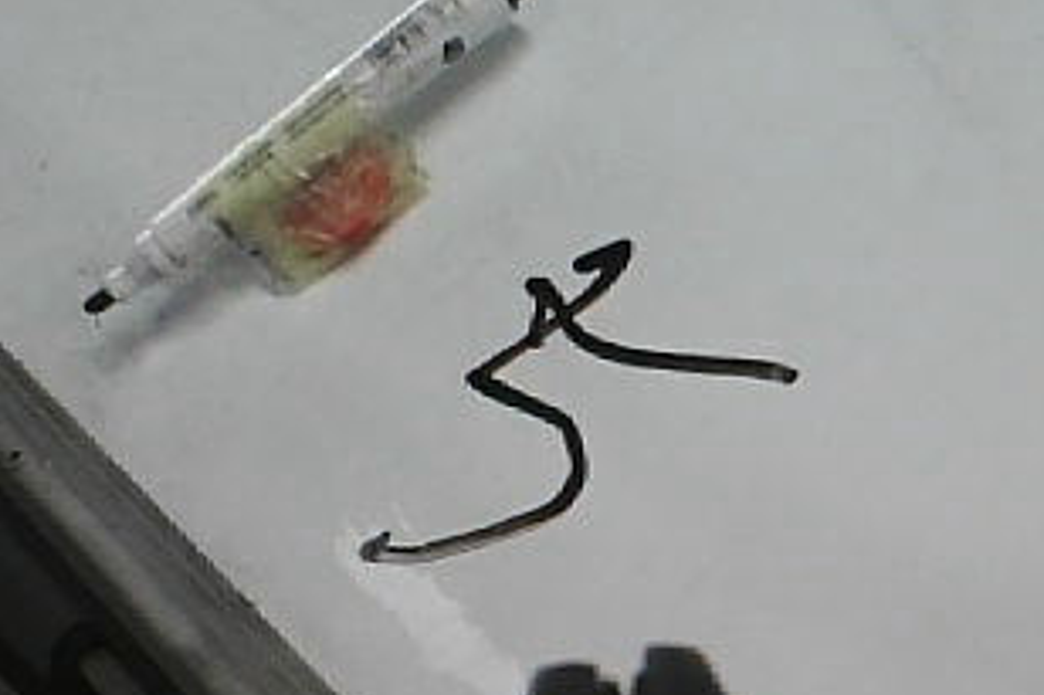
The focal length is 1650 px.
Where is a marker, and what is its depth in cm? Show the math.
Pixel: (306, 188)
Opposite edges: (284, 112), (377, 228)
Apparent size = √((377 - 284)² + (228 - 112)²) = 149 px
Actual size ≈ 3.5 cm
Depth = focal length × actual size / apparent size = 1650 × 3.5 / 149 = 38.8 cm
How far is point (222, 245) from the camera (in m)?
0.412
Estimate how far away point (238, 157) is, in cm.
39.8
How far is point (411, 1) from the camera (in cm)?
42.8
